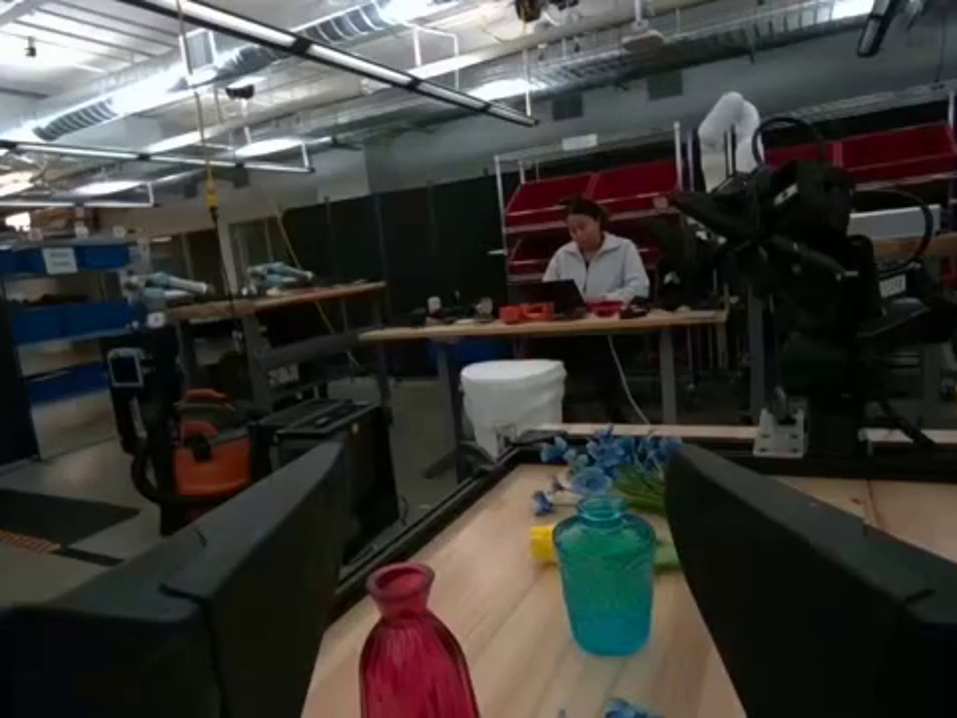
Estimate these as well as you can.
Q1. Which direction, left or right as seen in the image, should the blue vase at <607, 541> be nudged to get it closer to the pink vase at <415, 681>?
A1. Left

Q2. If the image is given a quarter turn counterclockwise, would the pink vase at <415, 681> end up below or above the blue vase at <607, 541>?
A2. Below

